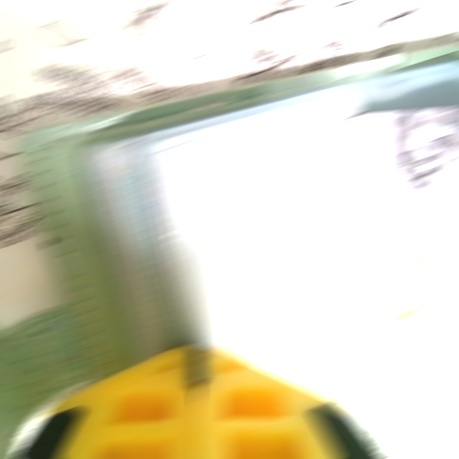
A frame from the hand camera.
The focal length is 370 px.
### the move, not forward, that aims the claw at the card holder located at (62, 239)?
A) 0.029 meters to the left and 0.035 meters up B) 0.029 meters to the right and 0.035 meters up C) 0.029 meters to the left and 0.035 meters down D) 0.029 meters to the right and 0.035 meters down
A) 0.029 meters to the left and 0.035 meters up

